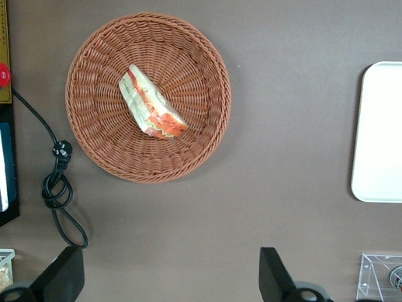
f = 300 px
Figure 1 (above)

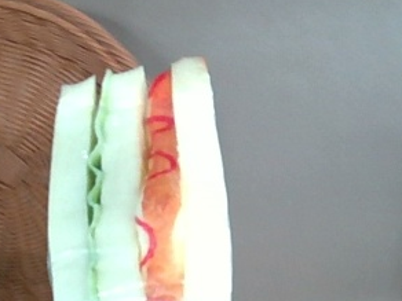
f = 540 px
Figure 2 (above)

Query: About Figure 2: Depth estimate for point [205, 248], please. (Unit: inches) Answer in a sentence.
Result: In camera coordinates, point [205, 248] has a depth of 5.2 inches.
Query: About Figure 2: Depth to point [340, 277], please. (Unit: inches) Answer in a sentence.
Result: Point [340, 277] has a depth from the camera of 20.4 inches.
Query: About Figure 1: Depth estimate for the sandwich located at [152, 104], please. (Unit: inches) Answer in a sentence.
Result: The depth at the sandwich located at [152, 104] is 18.3 inches.
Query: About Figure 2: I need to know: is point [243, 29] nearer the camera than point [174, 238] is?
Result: No.
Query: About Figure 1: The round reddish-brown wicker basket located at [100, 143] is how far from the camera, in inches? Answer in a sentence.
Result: The z-distance from the camera to the round reddish-brown wicker basket located at [100, 143] is 22.2 inches.
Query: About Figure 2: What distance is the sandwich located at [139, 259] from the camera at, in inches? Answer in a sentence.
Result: The camera is separated from the sandwich located at [139, 259] by 5.1 inches.
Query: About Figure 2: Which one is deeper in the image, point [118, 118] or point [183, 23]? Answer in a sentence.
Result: Depth comparison of point [183, 23] and point [118, 118]: the farther is point [183, 23].
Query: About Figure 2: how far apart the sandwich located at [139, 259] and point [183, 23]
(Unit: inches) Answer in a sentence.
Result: Between the sandwich located at [139, 259] and point [183, 23], the distance is 14.7 inches.
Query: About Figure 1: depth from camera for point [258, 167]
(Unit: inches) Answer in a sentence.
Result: The distance between the lens and point [258, 167] is 23.3 inches.
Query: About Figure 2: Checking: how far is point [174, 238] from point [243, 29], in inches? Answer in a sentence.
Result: The straight-line distance between point [174, 238] and point [243, 29] is 14.8 inches.
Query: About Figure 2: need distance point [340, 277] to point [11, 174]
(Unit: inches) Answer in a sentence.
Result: Point [340, 277] and point [11, 174] are 12.9 inches apart.
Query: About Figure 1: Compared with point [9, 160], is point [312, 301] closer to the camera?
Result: Yes.
